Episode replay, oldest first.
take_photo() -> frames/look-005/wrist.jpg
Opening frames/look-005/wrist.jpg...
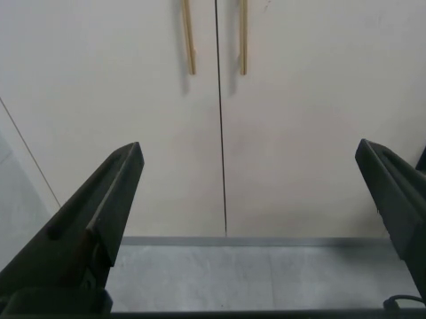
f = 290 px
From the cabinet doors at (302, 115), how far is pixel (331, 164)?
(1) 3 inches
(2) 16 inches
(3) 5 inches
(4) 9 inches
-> (3) 5 inches
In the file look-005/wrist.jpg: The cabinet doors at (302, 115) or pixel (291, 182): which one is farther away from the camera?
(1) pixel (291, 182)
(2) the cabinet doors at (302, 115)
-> (1) pixel (291, 182)
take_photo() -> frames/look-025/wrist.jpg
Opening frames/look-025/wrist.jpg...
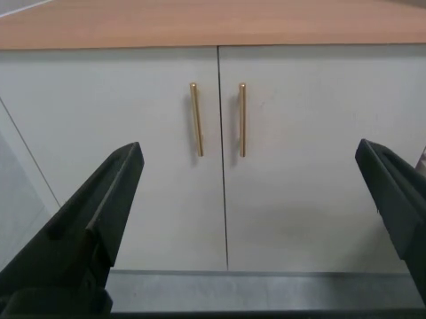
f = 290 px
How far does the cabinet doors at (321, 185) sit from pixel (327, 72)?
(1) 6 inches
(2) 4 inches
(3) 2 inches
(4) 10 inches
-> (4) 10 inches
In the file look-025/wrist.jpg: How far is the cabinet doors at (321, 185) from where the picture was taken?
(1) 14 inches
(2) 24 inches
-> (2) 24 inches
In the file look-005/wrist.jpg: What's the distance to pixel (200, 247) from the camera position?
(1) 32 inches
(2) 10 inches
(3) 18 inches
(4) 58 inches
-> (1) 32 inches
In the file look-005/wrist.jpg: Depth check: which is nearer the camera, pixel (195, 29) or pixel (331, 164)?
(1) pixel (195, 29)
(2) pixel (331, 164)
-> (1) pixel (195, 29)
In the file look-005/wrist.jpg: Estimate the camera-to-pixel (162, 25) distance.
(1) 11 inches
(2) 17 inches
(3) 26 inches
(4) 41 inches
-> (2) 17 inches
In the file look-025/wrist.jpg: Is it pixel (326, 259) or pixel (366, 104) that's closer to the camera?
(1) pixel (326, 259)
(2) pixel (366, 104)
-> (2) pixel (366, 104)
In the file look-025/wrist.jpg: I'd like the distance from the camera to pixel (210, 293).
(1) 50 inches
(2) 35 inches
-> (2) 35 inches
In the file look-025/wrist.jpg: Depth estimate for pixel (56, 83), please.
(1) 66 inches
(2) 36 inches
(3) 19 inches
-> (3) 19 inches
